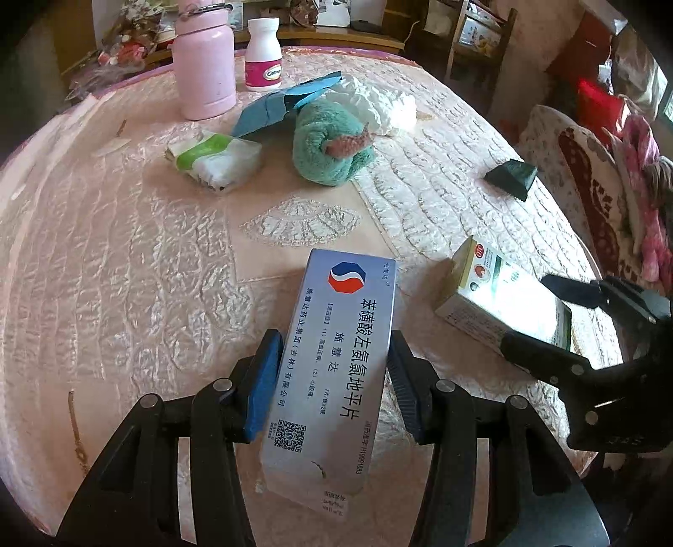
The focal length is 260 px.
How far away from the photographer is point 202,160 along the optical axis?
0.153m

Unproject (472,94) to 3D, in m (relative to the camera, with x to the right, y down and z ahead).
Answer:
(0.764, -0.988, 1.007)

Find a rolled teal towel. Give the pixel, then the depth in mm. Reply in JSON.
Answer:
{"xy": [332, 143], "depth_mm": 132}

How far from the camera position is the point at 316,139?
132mm

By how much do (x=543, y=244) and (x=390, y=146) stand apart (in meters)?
0.186

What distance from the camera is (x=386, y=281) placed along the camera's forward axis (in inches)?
4.84

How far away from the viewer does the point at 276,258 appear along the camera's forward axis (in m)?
0.151

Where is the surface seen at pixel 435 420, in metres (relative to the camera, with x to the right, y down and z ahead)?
(0.031, 0.045, 0.066)

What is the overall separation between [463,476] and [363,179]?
0.198 metres

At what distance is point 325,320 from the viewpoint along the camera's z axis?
0.113 meters

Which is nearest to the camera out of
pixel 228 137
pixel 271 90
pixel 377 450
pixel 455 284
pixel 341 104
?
pixel 377 450

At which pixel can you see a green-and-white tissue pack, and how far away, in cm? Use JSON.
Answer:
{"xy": [215, 160], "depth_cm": 15.7}

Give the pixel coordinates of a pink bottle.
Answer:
[205,62]

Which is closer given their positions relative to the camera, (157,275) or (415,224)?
(157,275)

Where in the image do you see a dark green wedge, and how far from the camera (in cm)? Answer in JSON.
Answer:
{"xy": [510, 175], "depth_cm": 20.6}

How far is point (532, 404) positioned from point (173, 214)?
287mm

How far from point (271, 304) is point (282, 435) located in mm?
70

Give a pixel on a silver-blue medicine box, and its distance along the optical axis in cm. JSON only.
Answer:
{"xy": [332, 370], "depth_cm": 10.1}

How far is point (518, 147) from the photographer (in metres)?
0.729

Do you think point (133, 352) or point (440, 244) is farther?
point (440, 244)

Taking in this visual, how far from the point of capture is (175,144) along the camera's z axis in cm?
16.5

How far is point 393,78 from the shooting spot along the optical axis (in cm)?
36.4
